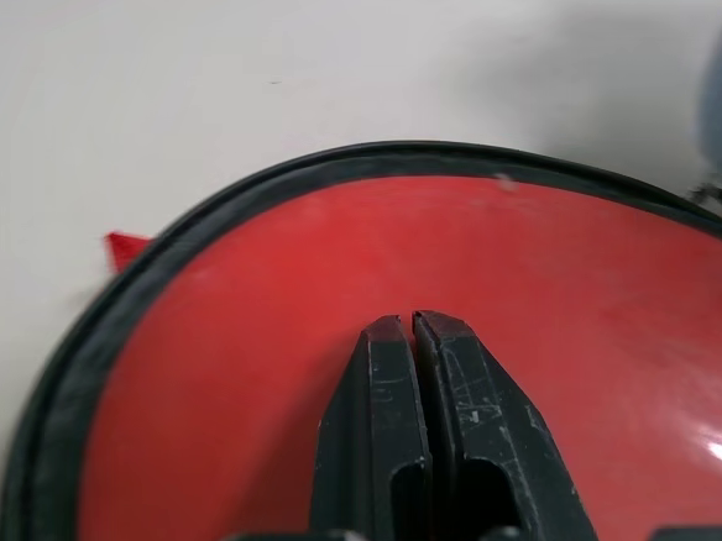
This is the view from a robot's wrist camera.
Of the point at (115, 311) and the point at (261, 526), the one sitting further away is the point at (115, 311).
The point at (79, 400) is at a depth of 0.091 metres.
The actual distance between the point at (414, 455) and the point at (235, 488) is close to 0.043 metres.
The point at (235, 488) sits 0.087 metres from the camera.
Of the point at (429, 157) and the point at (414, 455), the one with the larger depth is the point at (429, 157).
